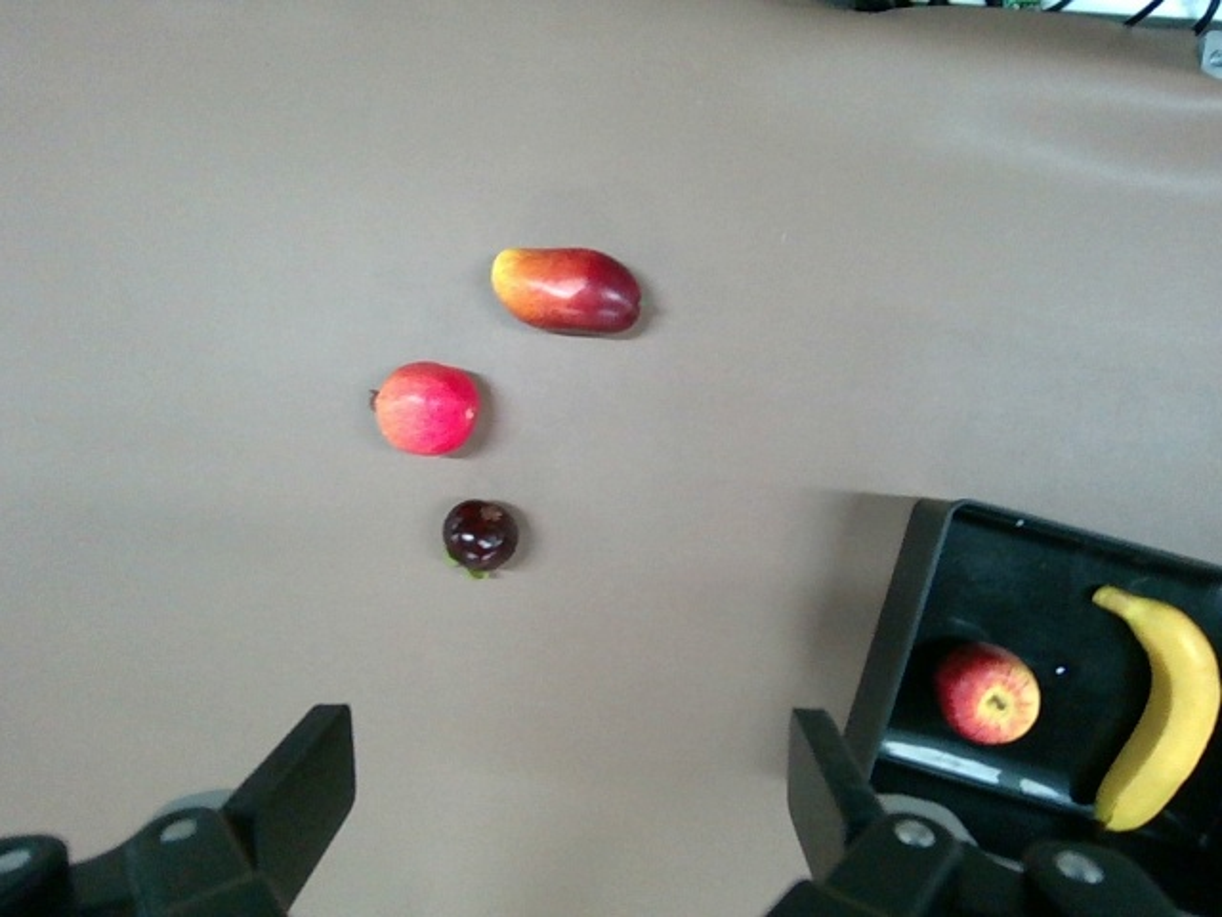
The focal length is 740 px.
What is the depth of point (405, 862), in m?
0.676
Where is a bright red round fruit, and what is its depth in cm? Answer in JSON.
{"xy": [426, 405], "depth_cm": 56.8}
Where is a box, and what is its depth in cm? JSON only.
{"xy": [990, 574], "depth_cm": 60.0}
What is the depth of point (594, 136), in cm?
60.5
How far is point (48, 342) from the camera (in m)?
0.667
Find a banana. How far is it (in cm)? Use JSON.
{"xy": [1159, 755], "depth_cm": 55.3}
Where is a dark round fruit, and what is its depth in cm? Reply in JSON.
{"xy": [482, 530], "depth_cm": 58.9}
